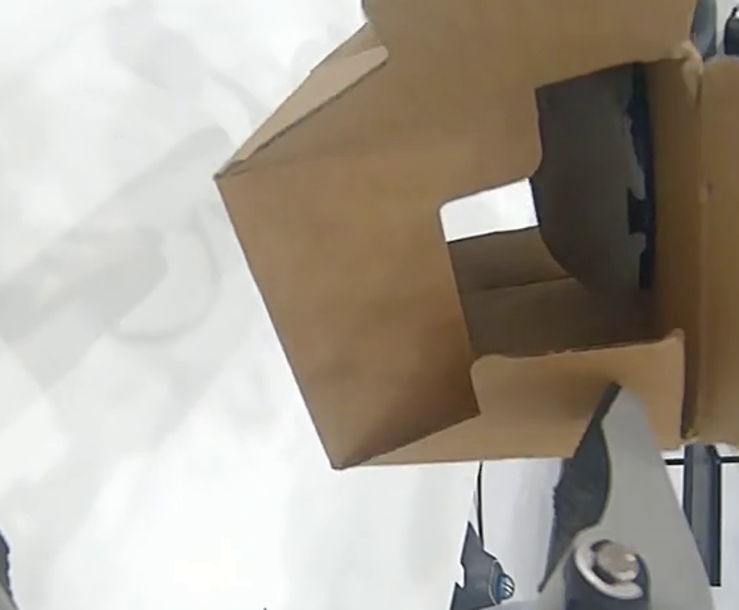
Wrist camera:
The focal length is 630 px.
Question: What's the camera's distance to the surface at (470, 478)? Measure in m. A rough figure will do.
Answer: 0.53 m

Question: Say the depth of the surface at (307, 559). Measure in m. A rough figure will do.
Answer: 0.34 m

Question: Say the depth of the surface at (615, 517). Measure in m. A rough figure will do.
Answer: 0.10 m

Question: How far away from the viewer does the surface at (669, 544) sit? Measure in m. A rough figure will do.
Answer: 0.10 m

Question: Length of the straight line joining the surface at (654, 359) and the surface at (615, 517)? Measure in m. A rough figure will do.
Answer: 0.04 m

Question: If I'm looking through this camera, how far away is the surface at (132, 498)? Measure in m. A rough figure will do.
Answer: 0.26 m

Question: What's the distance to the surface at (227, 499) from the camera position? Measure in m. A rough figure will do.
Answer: 0.30 m

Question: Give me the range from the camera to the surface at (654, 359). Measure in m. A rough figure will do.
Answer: 0.13 m

